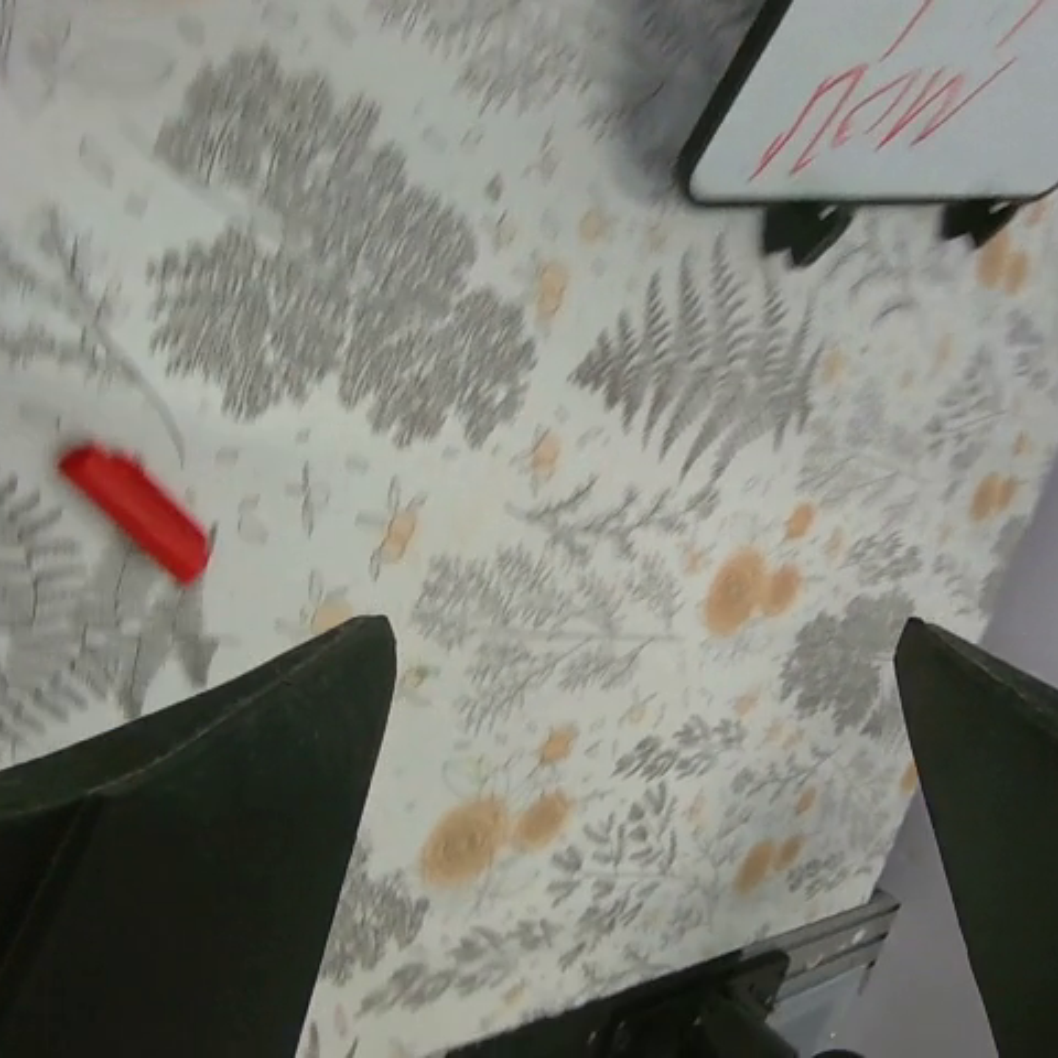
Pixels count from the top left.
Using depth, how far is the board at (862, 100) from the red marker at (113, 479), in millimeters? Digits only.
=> 261
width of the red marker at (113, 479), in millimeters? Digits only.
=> 14
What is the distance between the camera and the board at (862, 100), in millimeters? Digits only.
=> 297
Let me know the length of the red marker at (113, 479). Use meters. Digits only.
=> 0.04
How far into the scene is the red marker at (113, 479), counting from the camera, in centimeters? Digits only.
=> 21
